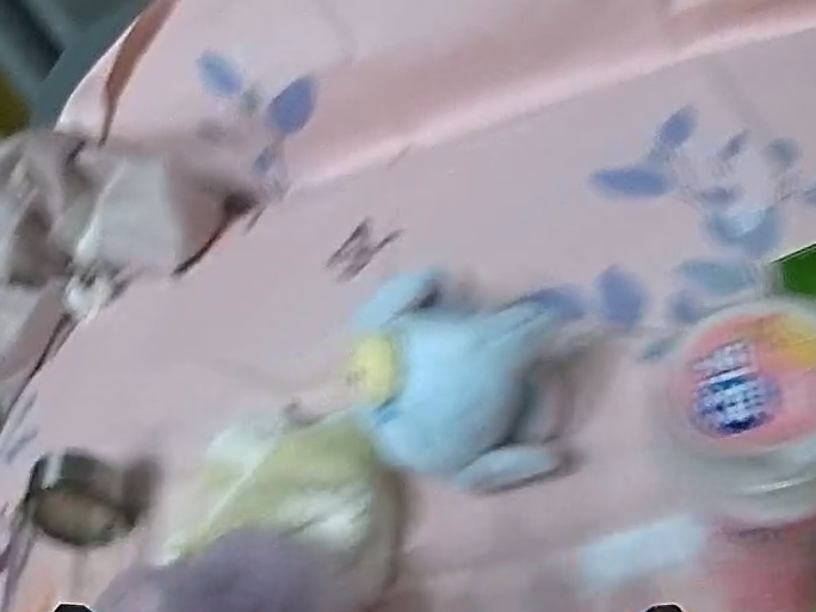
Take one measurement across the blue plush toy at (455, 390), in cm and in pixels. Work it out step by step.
True size ≈ 7.3 cm
Edges: (455, 297), (455, 483)
Size in the image = 483 - 297 = 186 px
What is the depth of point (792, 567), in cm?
20.2
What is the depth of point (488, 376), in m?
0.264
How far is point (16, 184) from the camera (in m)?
0.560
